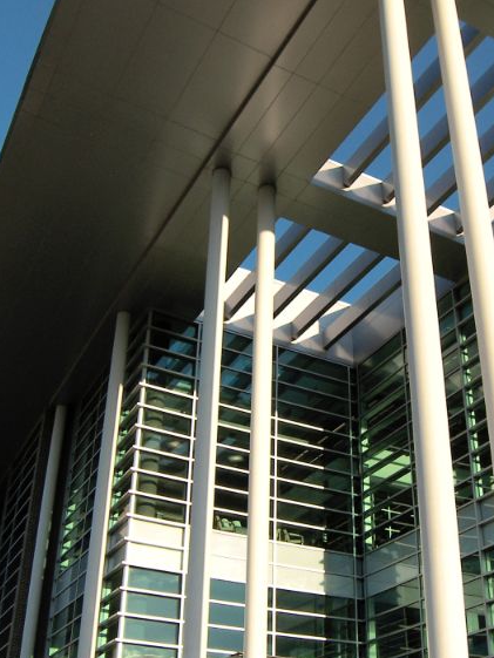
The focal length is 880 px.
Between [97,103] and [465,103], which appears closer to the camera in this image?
[465,103]

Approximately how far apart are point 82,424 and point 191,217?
1017cm

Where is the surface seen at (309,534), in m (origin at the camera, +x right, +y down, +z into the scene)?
(1.74, 5.76, 24.27)

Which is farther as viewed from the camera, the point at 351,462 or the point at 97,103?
the point at 351,462

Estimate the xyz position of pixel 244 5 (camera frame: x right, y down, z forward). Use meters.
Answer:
(-0.02, -5.92, 16.67)

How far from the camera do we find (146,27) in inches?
674

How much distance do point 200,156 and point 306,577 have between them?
11400 millimetres

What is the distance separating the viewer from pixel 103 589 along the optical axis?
22521 millimetres

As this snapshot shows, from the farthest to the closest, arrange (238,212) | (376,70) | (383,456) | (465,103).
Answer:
(383,456), (238,212), (376,70), (465,103)

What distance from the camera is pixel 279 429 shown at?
25.7 metres

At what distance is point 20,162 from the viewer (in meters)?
20.0

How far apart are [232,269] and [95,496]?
7.26m

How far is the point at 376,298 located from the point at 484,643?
10158 millimetres

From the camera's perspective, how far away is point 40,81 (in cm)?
1805

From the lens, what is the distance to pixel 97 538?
22502mm

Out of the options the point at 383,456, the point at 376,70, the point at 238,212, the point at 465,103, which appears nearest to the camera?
the point at 465,103

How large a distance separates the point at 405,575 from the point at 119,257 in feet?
36.8

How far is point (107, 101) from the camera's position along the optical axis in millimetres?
18568

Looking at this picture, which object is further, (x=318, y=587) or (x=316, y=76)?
(x=318, y=587)

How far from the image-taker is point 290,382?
26772 mm

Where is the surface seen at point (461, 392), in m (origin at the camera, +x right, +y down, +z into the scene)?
(5.69, 1.68, 22.92)

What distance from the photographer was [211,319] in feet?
62.9

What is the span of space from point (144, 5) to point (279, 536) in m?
13.8
